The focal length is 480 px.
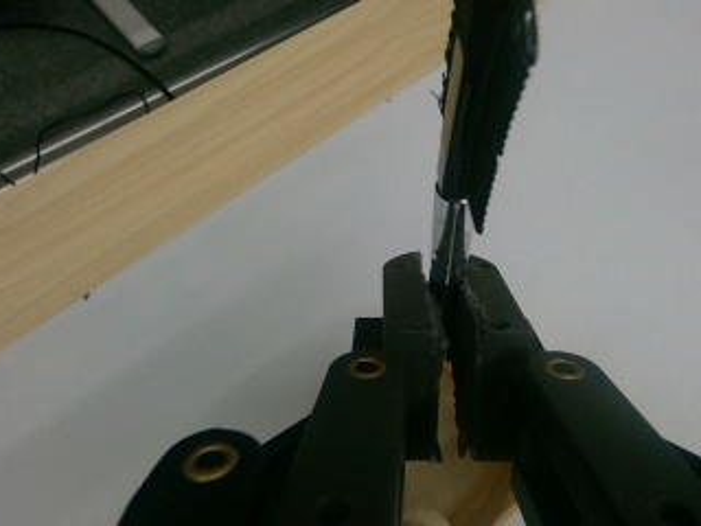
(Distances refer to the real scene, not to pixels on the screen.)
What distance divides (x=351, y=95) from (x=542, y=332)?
0.20 metres

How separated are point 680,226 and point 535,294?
10.6cm

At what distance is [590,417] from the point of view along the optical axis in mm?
59

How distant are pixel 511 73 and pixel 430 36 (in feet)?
1.05

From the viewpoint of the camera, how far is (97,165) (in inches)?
11.71

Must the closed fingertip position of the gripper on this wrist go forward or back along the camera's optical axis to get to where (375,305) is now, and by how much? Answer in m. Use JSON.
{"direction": "forward", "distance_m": 0.128}

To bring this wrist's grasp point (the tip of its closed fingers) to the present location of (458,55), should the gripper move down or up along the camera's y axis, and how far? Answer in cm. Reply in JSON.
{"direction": "up", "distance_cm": 3.7}

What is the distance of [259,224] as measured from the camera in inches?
10.16

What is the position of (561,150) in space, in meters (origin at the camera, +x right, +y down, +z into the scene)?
(0.132, -0.070, 0.285)

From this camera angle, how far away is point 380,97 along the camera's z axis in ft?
1.06

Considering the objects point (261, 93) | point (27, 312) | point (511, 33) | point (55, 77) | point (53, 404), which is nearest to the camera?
point (511, 33)

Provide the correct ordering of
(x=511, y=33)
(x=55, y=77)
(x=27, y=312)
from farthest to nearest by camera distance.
1. (x=55, y=77)
2. (x=27, y=312)
3. (x=511, y=33)

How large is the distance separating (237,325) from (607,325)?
18.9 centimetres

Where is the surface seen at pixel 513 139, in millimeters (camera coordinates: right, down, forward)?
(101, -77, 287)

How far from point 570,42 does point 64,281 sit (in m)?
0.35

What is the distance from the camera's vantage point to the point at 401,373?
0.07 meters

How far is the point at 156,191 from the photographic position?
291 mm

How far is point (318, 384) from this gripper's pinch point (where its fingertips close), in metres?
0.13

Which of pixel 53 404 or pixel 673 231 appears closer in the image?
pixel 53 404

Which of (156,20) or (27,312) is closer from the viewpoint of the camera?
(27,312)

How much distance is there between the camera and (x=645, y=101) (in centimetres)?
30.3

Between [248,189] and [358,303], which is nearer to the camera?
[358,303]

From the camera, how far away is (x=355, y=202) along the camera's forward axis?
0.870 ft

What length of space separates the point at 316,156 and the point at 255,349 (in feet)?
0.38

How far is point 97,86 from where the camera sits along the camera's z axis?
46.80 inches

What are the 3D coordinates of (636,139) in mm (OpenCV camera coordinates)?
(184, -80, 290)

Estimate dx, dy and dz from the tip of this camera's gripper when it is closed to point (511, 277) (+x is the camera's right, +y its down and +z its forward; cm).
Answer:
(6.6, 0.0, 13.6)
